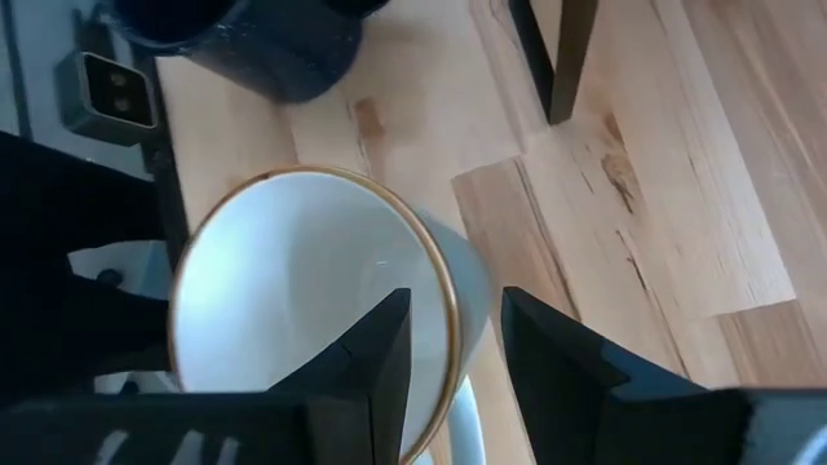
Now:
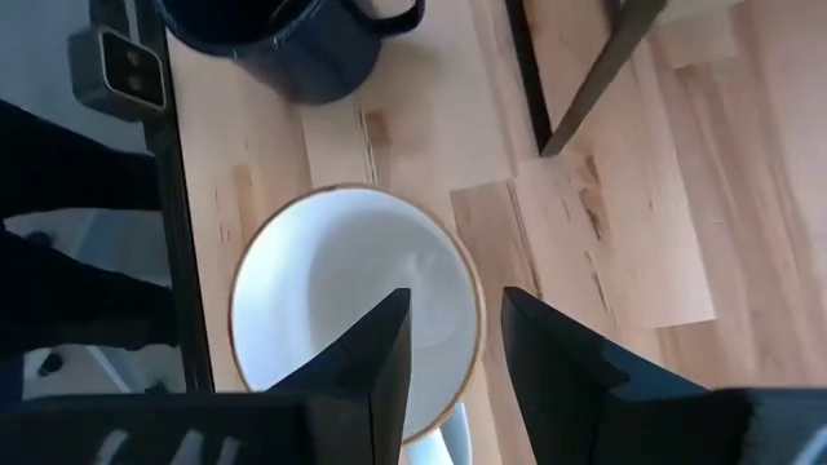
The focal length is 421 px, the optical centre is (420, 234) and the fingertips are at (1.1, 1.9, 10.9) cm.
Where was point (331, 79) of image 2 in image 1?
[311, 70]
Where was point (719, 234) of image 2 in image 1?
[787, 190]
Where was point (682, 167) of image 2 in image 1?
[726, 108]
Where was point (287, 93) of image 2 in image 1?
[271, 93]
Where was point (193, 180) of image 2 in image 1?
[190, 200]
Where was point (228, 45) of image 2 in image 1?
[182, 41]
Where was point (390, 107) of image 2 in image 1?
[379, 93]
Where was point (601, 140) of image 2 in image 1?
[617, 89]
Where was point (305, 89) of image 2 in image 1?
[288, 86]
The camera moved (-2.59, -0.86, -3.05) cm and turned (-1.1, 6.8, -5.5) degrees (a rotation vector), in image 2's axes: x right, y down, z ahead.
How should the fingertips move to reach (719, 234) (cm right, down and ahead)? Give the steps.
Match in image 1: (787, 190)
Lens distortion: small
Without the rotation = (787, 190) rotated by (1.1, -6.8, 5.5) degrees = (710, 216)
Disparity in y = 216 - 234 = -18 px
Pixels from centre = 216 - 234 = -18 px
Depth = (focal length * move down - pixels from centre * move ahead) / disparity = (421 * (-0.86) - (-18) * (-3.05)) / (-18) = (-362.06 - 54.9) / (-18) = -416.96 / (-18) = 23.2 cm
Right of the camera ~ 16.7 cm
Down from the camera ~ 0.0 cm
Offset = (right, down, depth) - fingertips = (16.7, 0.0, 23.2) - (1.1, 1.9, 10.9) = (15.6, -1.9, 12.3) cm
Would closing now pinch that exact spot? no
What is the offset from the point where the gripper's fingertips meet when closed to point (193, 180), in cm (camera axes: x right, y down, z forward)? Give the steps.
Match in image 1: (190, 200)
Lens distortion: small
Without the rotation = (190, 200) rotated by (1.1, -6.8, 5.5) degrees = (125, 163)
Disparity in x = 125 - 193 = -68 px
Pixels from centre = 125 - 420 = -295 px
Depth = (focal length * move right - pixels from centre * move ahead) / disparity = (421 * (-2.59) - (-295) * (-3.05)) / (-68) = (-1090.39 - 899.75) / (-68) = -1990.14 / (-68) = 29.3 cm
Right of the camera ~ -16.0 cm
Down from the camera ~ -3.8 cm
Offset = (right, down, depth) - fingertips = (-16.0, -3.8, 29.3) - (1.1, 1.9, 10.9) = (-17.1, -5.7, 18.4) cm
Would closing now pinch that exact spot? no
